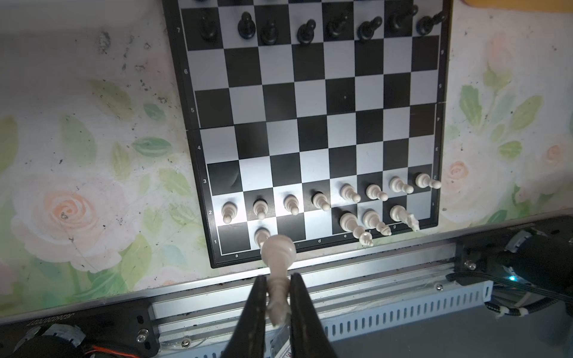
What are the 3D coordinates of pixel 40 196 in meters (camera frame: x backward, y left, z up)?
(-0.201, 0.239, -0.023)

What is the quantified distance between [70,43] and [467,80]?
0.418m

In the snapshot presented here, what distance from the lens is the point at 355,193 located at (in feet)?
0.687

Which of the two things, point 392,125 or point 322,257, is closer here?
point 392,125

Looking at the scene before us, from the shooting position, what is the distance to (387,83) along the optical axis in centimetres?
21.2

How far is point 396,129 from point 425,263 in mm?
201

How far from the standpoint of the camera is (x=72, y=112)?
0.628 feet

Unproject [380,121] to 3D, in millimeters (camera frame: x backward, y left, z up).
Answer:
(-218, -109, 52)

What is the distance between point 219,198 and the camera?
0.209 m

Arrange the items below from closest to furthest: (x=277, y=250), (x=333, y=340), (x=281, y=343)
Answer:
(x=277, y=250), (x=281, y=343), (x=333, y=340)

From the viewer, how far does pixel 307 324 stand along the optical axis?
0.214 feet

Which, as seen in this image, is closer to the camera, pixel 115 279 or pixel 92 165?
pixel 92 165

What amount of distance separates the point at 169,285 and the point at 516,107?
19.32 inches

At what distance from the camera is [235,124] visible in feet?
0.650

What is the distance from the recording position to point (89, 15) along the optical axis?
0.177 meters

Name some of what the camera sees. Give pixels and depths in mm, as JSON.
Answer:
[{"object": "board", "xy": [312, 102], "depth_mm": 204}]

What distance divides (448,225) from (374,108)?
19.9 cm

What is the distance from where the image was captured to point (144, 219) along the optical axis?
0.219 meters
